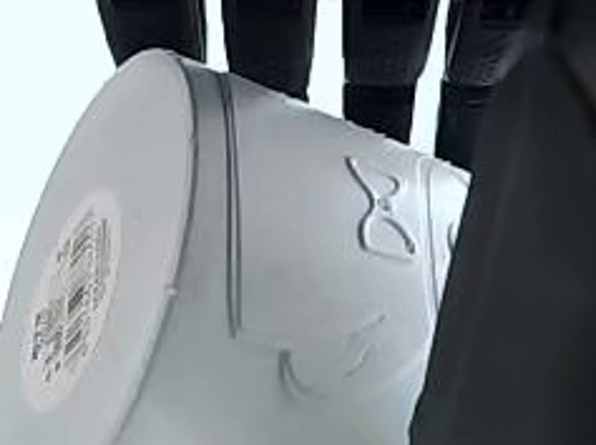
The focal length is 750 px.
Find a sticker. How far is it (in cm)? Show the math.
Position in the image: (76, 290)
Edge pixels: (38, 411), (104, 192)
Apparent span = sqrt((104 - 38)^2 + (411 - 192)^2) = 229 px
True span ≈ 3.1 cm
Depth = focal length * true span / apparent span = 750 * 3.1 / 229 = 10.2 cm
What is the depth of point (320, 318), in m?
0.089
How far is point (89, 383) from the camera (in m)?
0.090
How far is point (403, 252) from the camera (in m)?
0.097
